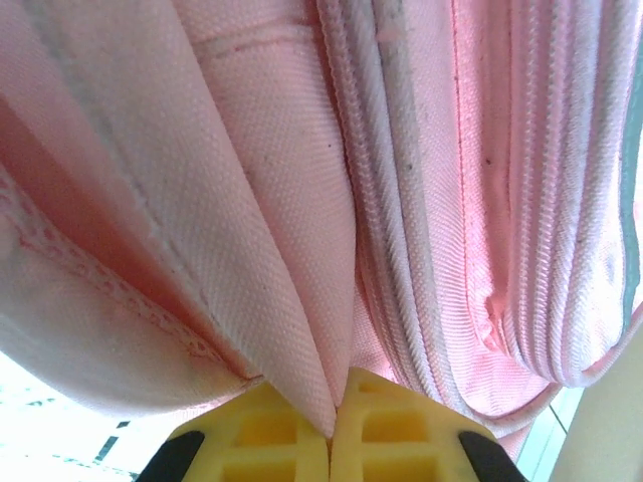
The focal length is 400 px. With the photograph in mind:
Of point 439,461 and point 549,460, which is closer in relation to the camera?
point 439,461

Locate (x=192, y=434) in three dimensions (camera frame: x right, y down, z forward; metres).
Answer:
(-0.020, 0.030, 0.062)

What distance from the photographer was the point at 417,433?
67 millimetres

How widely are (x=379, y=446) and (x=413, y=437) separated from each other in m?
0.011

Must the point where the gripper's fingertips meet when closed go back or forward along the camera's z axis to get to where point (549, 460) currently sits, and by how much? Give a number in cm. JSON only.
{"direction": "forward", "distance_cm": 50.9}

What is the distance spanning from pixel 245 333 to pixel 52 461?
0.127 meters

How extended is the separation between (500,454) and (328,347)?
3.2cm

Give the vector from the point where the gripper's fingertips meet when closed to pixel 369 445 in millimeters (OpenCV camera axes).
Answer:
(6, -4, -34)

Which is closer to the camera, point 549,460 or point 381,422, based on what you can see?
point 381,422

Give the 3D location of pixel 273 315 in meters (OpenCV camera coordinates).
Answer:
(-0.007, 0.012, 0.064)

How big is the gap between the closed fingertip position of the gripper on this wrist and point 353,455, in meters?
0.037

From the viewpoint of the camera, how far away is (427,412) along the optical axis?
6.9 cm

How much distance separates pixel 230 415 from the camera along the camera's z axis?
69 mm

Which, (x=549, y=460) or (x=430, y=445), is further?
(x=549, y=460)

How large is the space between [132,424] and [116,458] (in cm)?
1.4

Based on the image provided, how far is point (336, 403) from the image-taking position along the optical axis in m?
0.073

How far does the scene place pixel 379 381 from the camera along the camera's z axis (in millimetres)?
82

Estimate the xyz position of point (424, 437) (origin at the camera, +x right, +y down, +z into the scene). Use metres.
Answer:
(0.017, 0.031, 0.064)

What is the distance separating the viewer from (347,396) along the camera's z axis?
0.248ft

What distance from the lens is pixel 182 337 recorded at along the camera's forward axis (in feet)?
0.272

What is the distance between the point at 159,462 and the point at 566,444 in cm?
83.4

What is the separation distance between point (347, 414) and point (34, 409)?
12.2 cm

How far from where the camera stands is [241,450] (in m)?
0.059

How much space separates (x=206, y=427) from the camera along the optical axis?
0.065m
